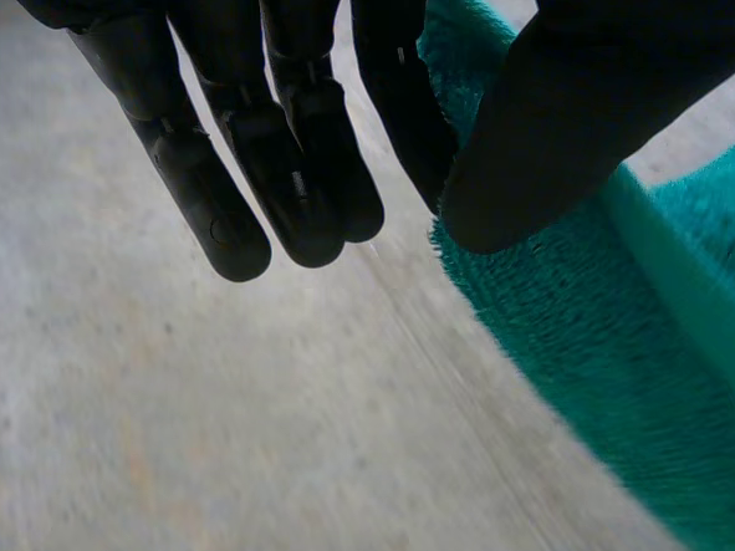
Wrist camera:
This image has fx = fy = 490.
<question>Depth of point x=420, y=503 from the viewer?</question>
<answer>As far as I can tell, point x=420, y=503 is 49.6 cm from the camera.</answer>
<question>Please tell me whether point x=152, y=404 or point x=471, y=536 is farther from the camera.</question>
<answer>Of point x=152, y=404 and point x=471, y=536, the camera is farther from point x=152, y=404.</answer>
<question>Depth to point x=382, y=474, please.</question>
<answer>The depth of point x=382, y=474 is 51.2 cm.</answer>
